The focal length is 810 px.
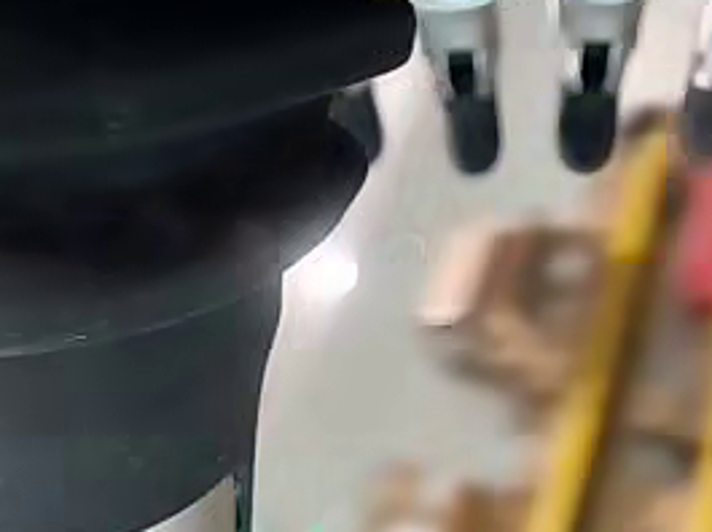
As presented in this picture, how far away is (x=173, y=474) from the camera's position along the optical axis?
92mm

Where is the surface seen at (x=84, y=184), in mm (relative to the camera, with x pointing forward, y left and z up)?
(67, 20, 6)

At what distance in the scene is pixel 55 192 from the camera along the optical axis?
0.217 feet

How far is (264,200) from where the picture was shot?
0.248 ft

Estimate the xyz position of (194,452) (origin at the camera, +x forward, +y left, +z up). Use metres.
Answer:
(0.091, 0.017, -0.020)

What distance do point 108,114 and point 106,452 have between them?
0.134 ft

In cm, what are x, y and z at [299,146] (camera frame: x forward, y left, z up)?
(7.8, 0.5, 1.1)

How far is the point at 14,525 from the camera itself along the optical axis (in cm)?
9.0

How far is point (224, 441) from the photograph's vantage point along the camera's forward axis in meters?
0.09

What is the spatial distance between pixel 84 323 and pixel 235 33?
1.01 inches

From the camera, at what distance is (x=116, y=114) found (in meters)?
0.06

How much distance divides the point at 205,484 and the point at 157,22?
5.7cm

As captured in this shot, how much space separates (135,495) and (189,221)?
0.117ft

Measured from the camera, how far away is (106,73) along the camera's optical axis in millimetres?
57

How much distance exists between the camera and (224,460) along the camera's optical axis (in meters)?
0.10

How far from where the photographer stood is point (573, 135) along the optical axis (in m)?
0.18
